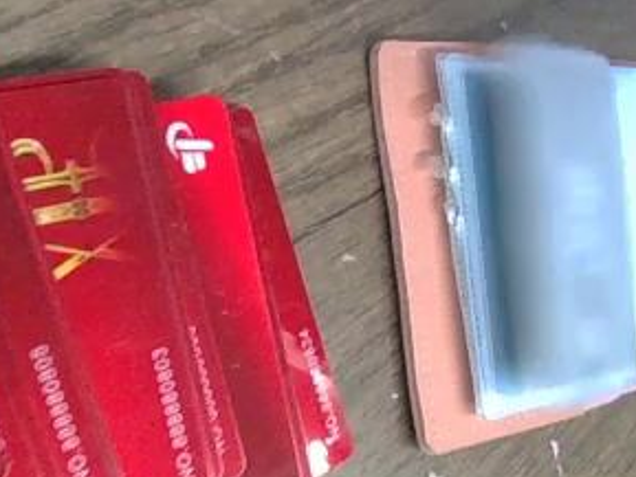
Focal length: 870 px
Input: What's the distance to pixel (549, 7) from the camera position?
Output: 26.5 cm.
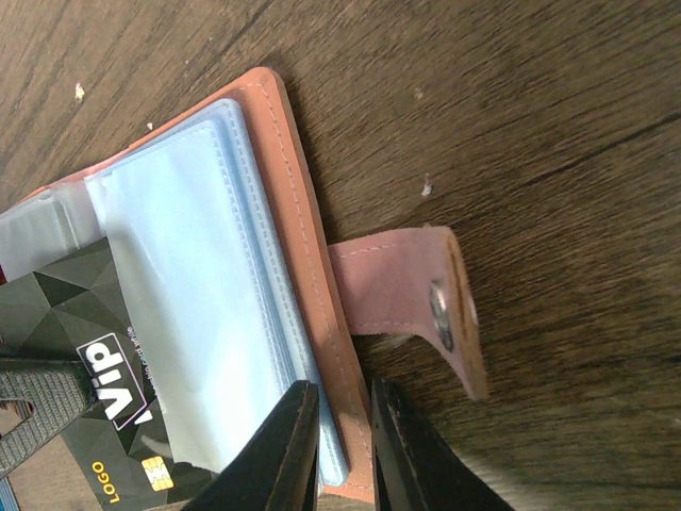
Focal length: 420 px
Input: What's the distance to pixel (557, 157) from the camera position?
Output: 6.9 cm.
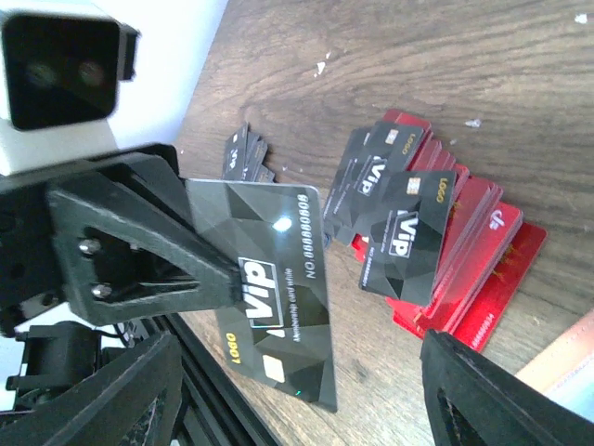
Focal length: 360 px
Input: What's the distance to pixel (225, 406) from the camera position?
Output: 35.1 cm.
